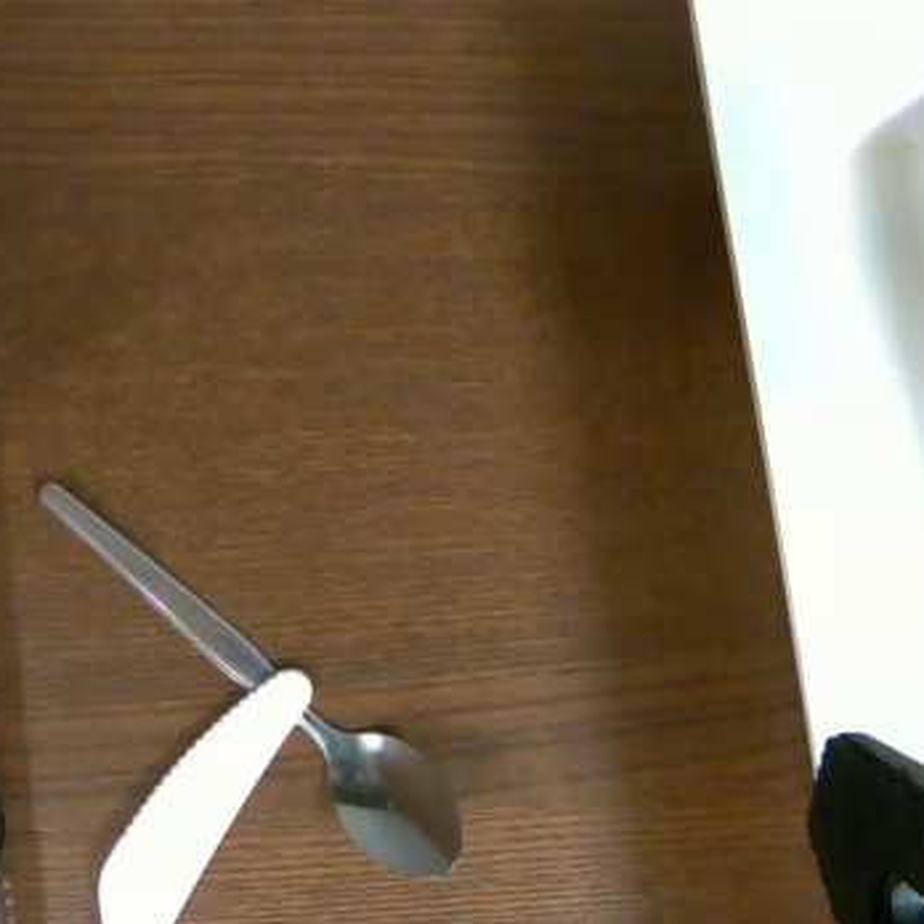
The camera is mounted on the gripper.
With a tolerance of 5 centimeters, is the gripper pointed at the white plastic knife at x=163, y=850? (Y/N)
N
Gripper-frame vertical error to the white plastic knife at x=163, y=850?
down 4.2 inches
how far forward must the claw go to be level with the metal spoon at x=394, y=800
about 3.3 inches
